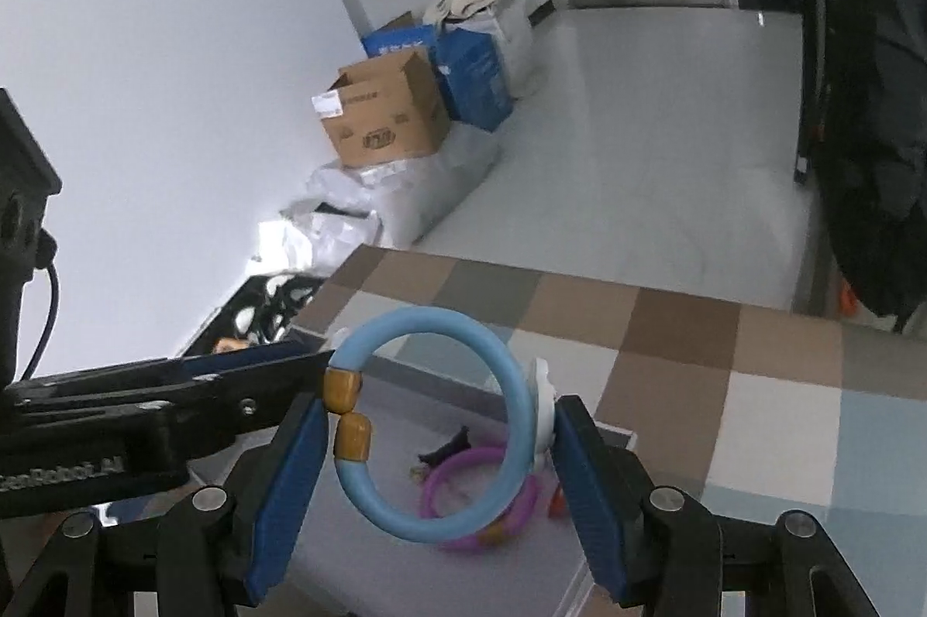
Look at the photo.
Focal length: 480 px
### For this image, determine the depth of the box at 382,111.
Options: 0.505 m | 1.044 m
1.044 m

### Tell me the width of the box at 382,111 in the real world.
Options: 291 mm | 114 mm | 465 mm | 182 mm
291 mm

